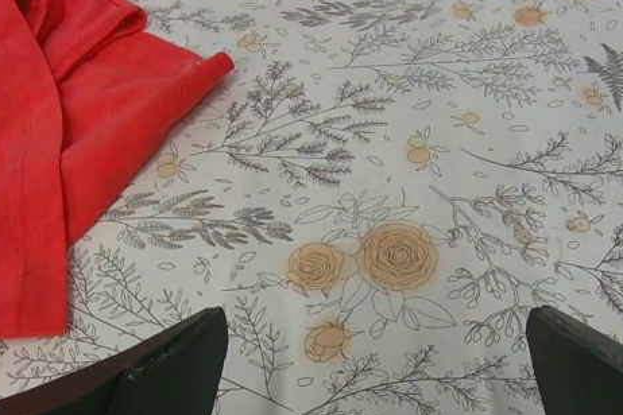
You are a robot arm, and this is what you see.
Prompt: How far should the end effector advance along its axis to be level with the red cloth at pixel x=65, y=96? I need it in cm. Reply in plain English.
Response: To be level with the red cloth at pixel x=65, y=96, the gripper must still advance 18.5 cm.

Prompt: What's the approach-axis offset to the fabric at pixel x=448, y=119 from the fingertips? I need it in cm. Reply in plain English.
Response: Looking down the gripper's axis, the fingertips are behind the fabric at pixel x=448, y=119 by 17.8 cm.

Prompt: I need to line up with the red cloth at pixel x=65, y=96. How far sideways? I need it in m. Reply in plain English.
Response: The left/right gap between the gripper fingers and the red cloth at pixel x=65, y=96 measures 0.184 m left.

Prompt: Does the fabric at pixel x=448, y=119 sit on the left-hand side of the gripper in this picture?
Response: No

